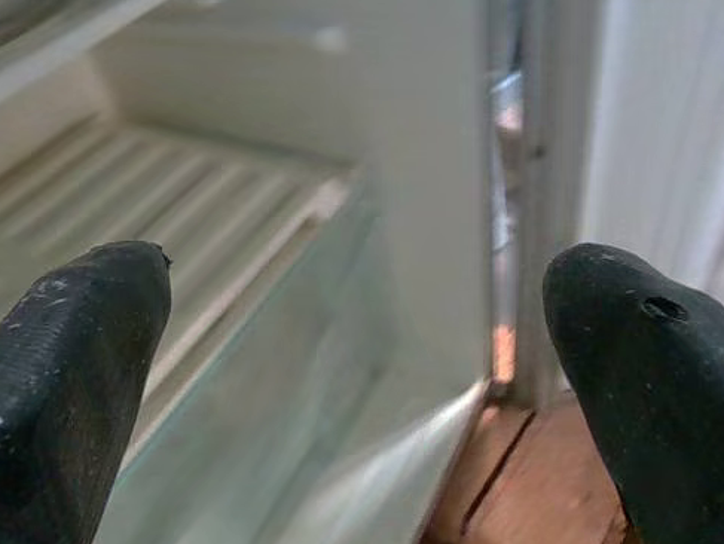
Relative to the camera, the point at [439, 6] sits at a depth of 0.343m.
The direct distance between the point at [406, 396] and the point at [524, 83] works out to 0.307m.
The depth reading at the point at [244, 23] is 0.406m.
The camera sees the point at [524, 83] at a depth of 0.355m.
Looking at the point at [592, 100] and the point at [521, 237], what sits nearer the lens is the point at [592, 100].
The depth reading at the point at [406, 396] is 0.560m.
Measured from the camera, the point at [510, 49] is 0.345m away.
